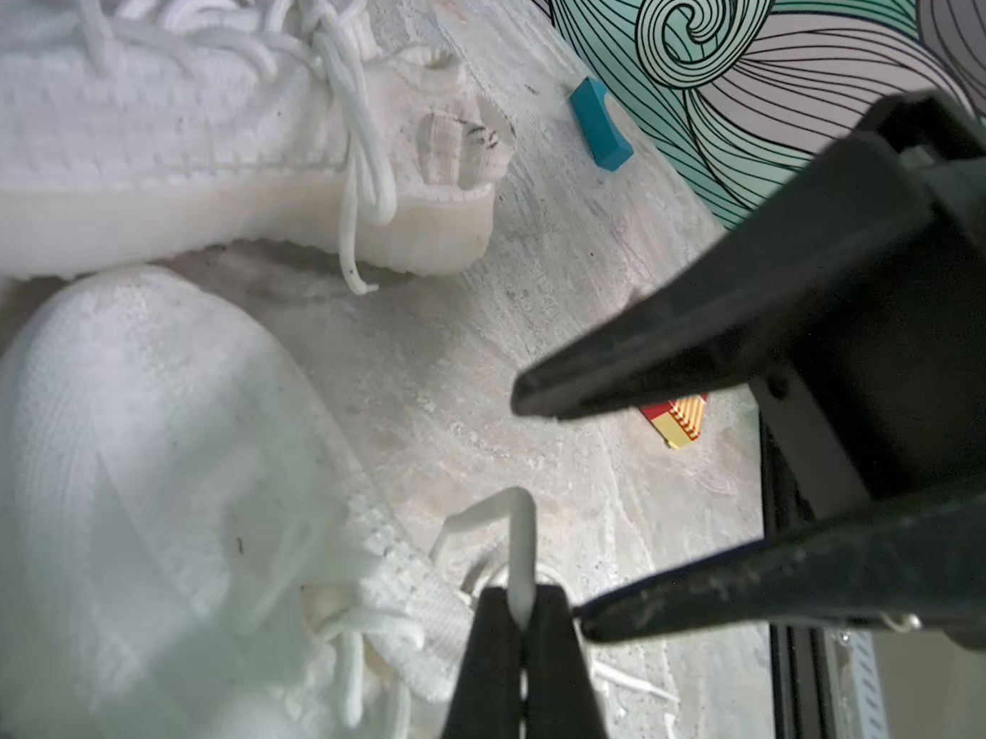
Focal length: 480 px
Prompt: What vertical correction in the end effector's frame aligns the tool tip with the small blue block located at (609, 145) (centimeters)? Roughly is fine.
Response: 4 cm up.

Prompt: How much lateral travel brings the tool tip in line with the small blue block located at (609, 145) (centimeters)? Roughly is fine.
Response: 8 cm to the right.

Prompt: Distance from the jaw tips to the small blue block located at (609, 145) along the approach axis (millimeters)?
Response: Around 389 mm.

